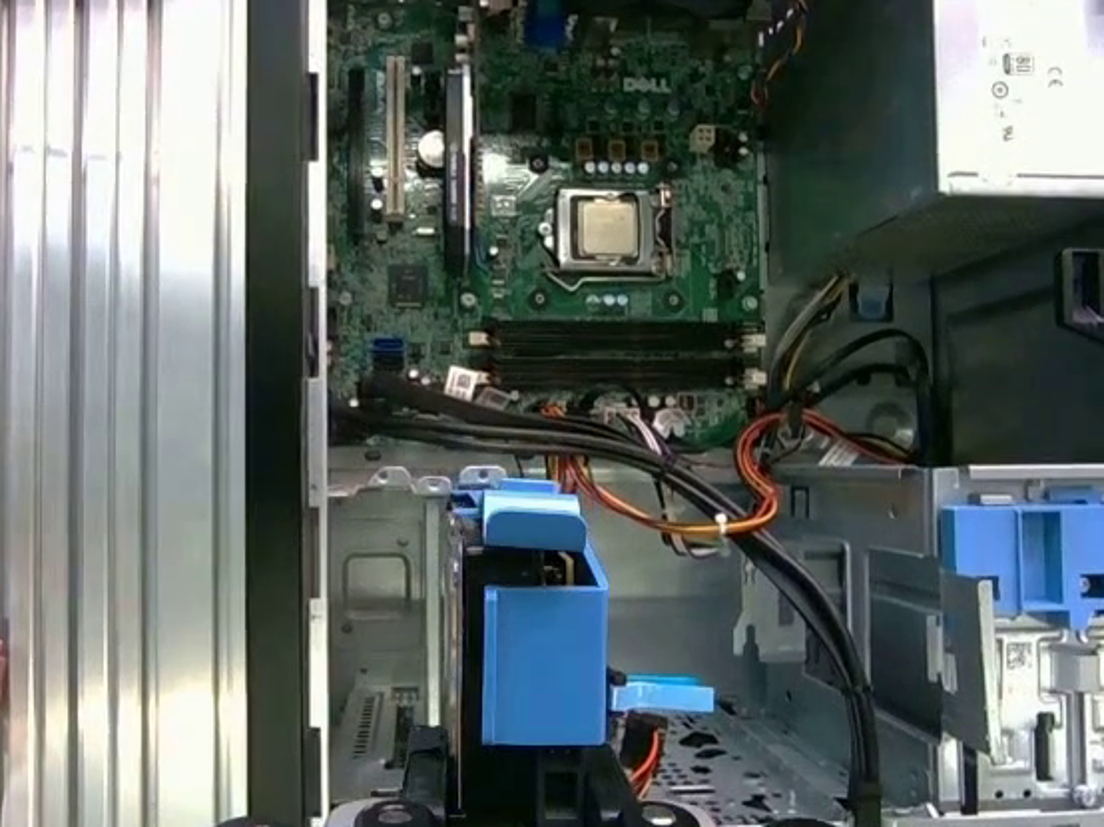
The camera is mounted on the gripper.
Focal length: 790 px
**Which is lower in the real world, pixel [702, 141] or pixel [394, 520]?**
pixel [394, 520]

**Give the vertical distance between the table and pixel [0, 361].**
about 0.0 cm

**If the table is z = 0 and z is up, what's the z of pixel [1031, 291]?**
about 7.9 cm

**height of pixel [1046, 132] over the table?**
about 15.3 cm

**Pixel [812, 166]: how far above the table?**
about 5.4 cm

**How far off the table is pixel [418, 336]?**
about 1.6 cm

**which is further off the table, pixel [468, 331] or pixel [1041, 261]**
pixel [1041, 261]

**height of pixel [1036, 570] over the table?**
about 16.1 cm

